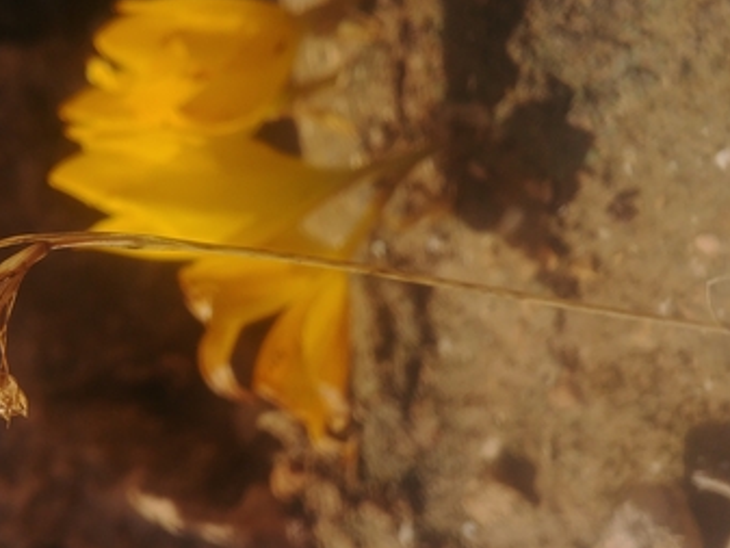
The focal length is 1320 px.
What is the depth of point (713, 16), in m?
0.165
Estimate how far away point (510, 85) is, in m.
0.178
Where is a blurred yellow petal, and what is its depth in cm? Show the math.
Location: (196, 187)
Opposite edges: (50, 178), (356, 178)
Apparent span = 356 - 50 = 306 px
True span ~ 4.0 cm
Distance from the camera = focal length * true span / apparent span = 1320 * 4.0 / 306 = 17.3 cm
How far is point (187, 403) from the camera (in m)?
0.201
